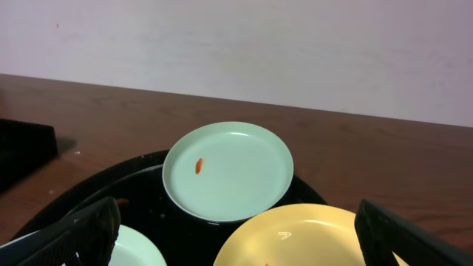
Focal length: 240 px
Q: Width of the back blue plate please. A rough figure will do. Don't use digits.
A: seven inches
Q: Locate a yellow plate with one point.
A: [310, 236]
